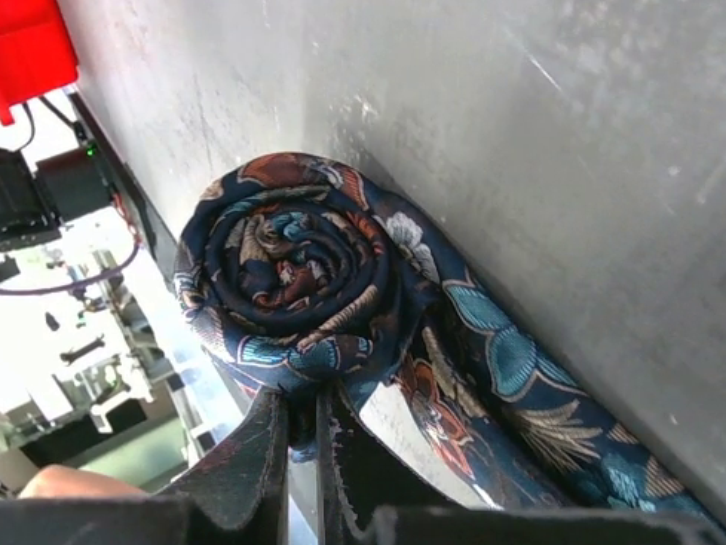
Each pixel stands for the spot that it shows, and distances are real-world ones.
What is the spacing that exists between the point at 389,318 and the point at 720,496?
6.7 cm

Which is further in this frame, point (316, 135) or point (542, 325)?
point (316, 135)

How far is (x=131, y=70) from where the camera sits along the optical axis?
32.5cm

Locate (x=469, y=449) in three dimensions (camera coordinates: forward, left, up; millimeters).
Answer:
(135, -25, -41)

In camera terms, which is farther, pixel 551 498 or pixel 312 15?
pixel 312 15

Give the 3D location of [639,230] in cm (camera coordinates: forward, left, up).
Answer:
(8.6, -3.9, 0.6)

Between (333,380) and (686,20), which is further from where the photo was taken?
(333,380)

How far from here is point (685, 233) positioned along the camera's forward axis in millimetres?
81

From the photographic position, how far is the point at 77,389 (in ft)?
9.923

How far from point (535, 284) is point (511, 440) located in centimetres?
3.5

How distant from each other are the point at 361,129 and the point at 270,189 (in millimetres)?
26

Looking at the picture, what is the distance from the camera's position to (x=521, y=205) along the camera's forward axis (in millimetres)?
105

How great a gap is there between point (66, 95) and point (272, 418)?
615 millimetres

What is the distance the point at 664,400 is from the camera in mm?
95

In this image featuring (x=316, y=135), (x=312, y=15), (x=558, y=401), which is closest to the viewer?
(x=558, y=401)

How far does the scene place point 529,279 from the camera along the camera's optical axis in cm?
11.1

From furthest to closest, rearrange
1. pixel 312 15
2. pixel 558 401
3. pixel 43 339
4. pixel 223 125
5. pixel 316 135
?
pixel 43 339, pixel 223 125, pixel 316 135, pixel 312 15, pixel 558 401

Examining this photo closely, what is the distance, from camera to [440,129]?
0.115 meters

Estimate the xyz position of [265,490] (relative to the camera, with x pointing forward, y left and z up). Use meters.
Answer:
(0.076, 0.013, -0.029)

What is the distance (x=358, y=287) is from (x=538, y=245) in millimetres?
39

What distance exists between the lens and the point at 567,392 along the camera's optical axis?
10.9 centimetres

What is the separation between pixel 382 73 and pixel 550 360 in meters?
0.067

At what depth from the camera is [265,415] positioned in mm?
110
